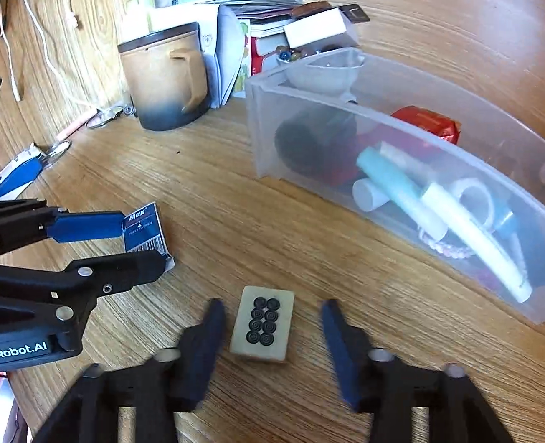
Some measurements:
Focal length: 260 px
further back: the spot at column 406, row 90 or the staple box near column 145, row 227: The spot at column 406, row 90.
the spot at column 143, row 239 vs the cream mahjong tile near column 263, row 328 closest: The cream mahjong tile near column 263, row 328.
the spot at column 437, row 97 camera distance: 194 millimetres.
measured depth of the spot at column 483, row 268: 119 millimetres.
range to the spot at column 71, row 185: 218 millimetres.
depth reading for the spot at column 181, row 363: 69 millimetres.
